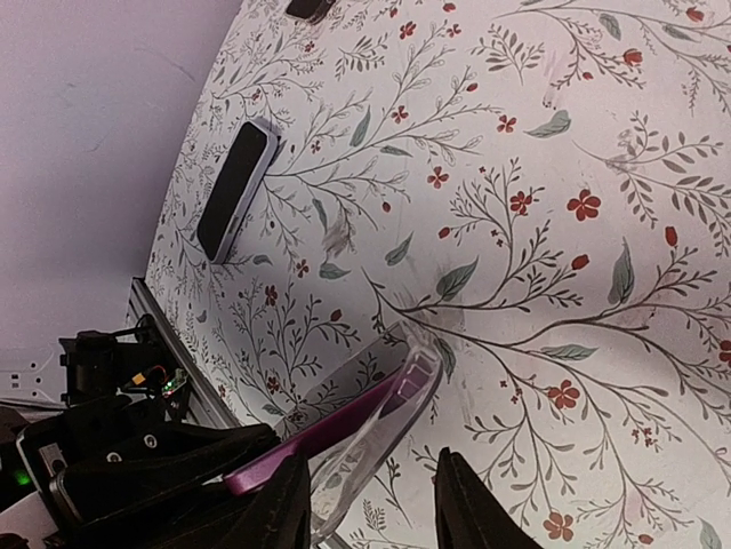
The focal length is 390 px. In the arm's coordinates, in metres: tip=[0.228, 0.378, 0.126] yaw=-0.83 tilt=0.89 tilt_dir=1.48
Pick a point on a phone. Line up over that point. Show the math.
Phone: at (252, 151)
Going straight down, the gripper lands at: (521, 400)
Error right in the image ≈ -0.234 m
Error up in the image ≈ 0.218 m
Image right, in the arm's axes = (cos(yaw), sin(yaw)) = (cos(-0.83), sin(-0.83)) = (0.675, -0.738)
Image up, in the arm's axes = (-sin(yaw), cos(yaw)) = (0.738, 0.675)
Move = error right * image right + error up * image up = -0.234 * (0.675, -0.738) + 0.218 * (0.738, 0.675) = (0.003, 0.320) m
New position = tip + move = (0.228, 0.378) + (0.003, 0.320) = (0.231, 0.698) m
Length of the move = sqrt(0.003^2 + 0.320^2) = 0.320 m
Lined up before moving (within 0.02 m)? 0.320 >= 0.02, so no
